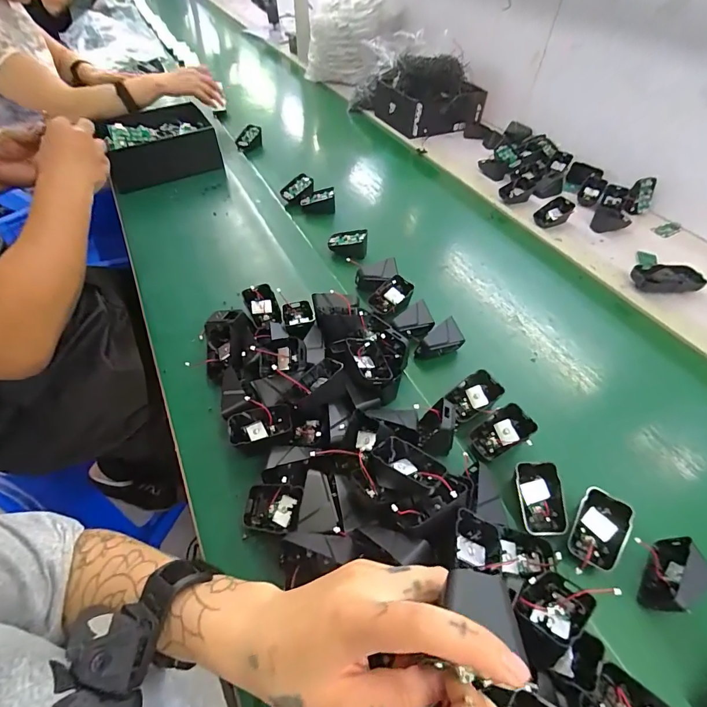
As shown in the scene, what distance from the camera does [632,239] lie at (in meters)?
0.761

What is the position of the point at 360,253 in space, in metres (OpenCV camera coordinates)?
(0.012, -0.180, 0.717)

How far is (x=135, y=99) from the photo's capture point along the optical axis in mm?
1014

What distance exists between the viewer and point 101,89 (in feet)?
3.102

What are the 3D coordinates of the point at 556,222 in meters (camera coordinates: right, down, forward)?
(0.398, -0.257, 0.781)

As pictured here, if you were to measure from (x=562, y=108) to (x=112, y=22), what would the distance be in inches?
67.91

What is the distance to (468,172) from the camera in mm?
929

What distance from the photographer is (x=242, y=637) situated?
0.741ft

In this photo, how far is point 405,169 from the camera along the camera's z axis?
1062mm

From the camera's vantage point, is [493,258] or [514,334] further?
[493,258]

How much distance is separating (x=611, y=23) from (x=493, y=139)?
0.299 metres

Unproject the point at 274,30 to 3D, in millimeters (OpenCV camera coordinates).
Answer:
(-398, -1628, 2006)

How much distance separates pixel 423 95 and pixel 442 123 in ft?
0.279

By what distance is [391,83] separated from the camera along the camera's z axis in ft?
3.591

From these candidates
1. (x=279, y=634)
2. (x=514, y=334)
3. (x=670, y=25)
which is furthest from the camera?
(x=670, y=25)

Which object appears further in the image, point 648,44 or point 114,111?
point 114,111

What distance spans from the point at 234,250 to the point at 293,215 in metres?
0.158

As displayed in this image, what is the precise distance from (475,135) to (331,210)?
569mm

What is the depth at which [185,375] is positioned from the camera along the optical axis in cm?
54.2

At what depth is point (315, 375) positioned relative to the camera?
0.478 meters

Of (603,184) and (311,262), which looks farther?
(603,184)

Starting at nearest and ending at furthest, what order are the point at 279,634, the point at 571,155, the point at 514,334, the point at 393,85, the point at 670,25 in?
the point at 279,634, the point at 514,334, the point at 670,25, the point at 571,155, the point at 393,85

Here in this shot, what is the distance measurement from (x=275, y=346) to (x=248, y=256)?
12.32 inches
